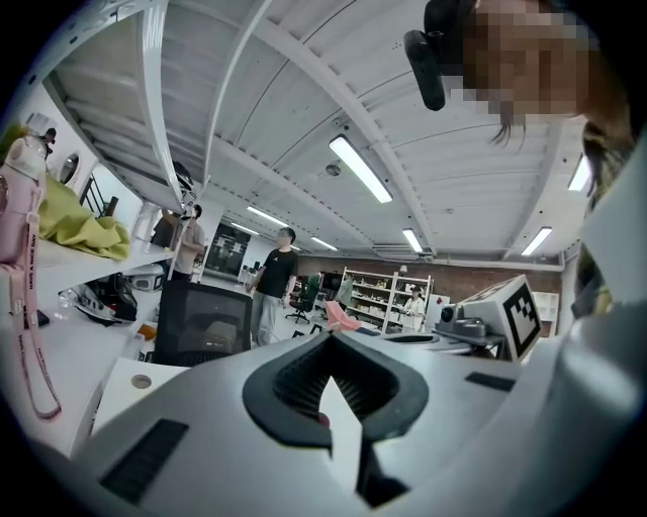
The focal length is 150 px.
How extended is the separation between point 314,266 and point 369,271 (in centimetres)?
218.2

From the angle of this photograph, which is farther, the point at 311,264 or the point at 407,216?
the point at 311,264

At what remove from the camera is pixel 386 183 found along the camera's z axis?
2.194m

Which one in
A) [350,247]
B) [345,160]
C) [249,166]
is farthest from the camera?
[350,247]

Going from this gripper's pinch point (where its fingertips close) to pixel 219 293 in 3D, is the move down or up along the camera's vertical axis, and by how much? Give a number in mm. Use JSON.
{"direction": "down", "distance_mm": 140}

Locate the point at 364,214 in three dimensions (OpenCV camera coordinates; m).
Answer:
(0.871, -0.977, 3.319)

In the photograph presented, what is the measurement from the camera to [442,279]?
368.7 centimetres

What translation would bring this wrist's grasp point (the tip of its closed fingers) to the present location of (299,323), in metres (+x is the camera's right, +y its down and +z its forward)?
(-0.660, 1.606, 3.530)

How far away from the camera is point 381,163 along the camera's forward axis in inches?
72.54

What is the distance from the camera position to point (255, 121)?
154.8cm

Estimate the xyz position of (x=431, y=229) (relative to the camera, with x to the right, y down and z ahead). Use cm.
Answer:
(237.0, -63.4, 302.2)

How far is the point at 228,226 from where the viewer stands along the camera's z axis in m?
4.434

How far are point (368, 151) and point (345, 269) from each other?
4.059m

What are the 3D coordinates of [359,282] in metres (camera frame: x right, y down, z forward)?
(1.120, 0.816, 4.988)

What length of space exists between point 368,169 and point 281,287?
5.689 feet

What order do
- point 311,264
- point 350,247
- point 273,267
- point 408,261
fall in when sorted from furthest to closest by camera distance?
point 311,264 > point 350,247 > point 408,261 > point 273,267

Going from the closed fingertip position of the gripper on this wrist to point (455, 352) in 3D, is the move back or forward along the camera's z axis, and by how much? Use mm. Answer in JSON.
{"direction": "back", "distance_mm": 27}

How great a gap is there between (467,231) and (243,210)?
19.911 ft

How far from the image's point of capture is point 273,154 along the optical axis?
2162 millimetres

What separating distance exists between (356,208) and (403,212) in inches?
39.03

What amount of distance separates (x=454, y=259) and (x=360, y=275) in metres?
2.895

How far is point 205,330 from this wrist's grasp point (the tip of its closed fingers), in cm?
83.7

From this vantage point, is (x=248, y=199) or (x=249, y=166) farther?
(x=248, y=199)

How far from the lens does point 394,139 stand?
1442mm

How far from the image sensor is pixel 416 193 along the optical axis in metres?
2.181

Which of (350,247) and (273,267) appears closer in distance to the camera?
(273,267)

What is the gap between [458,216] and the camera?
7.445ft
